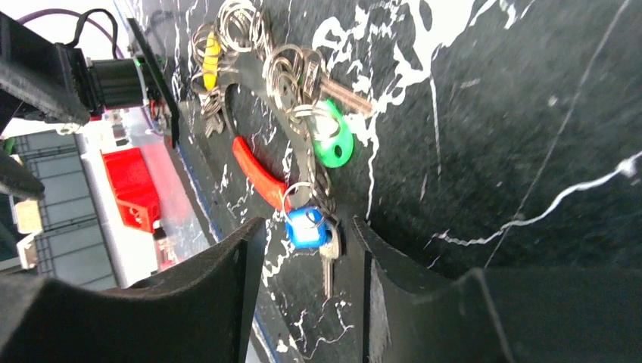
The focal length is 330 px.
- Of the point at <384, 74> and the point at <553, 80>, which sits deeper in the scene? Answer in JSON.
- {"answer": "point at <384, 74>"}
- From the camera's point of view, which is nearer: the point at <398, 174> or the point at <234, 115>? Answer in JSON.
- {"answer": "point at <398, 174>"}
- Roughly how far is the point at <553, 80> from the point at <234, 115> in the actual scene in centimeters? Answer in JSON.
- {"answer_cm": 20.3}
- I want to know how far the point at <1, 120> is from the camera. Report lengths in centimeters. Answer in JSON.
- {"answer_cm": 16.9}
- From the camera, how far is the point at <166, 280> in centimeters? Answer in JSON.
- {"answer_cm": 7.7}
